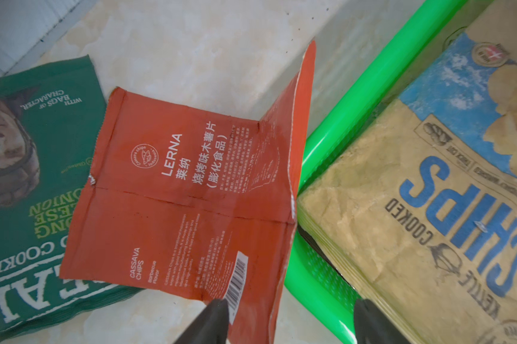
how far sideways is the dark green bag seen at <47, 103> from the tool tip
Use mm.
With respect to the gripper tips, the lateral displacement of the dark green bag seen at <47, 103> is 261 mm left.

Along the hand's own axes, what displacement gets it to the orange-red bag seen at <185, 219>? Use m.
The hand-frame displacement from the fingertips to the orange-red bag seen at <185, 219> is 0.108 m left, 0.038 m down and 0.119 m forward.

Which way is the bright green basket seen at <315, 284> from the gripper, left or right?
To reach the bright green basket seen at <315, 284>, the hand has to go right.

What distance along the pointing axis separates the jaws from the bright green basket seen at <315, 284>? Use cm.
The gripper's remaining advance to be level with the bright green basket seen at <315, 284> is 4.2 cm.

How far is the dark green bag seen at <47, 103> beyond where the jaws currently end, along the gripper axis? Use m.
Counting only the direction the gripper points, the dark green bag seen at <47, 103> is ahead of the jaw tips by 0.176 m.

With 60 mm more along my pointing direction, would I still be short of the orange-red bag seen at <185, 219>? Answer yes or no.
yes

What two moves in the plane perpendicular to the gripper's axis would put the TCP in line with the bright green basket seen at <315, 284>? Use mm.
Aligning the claw with the bright green basket seen at <315, 284> in the gripper's frame takes 23 mm right and 39 mm down.

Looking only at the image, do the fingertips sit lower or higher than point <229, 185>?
In the image, the fingertips appear lower than point <229, 185>.

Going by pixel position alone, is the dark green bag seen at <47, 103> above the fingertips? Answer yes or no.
Yes.

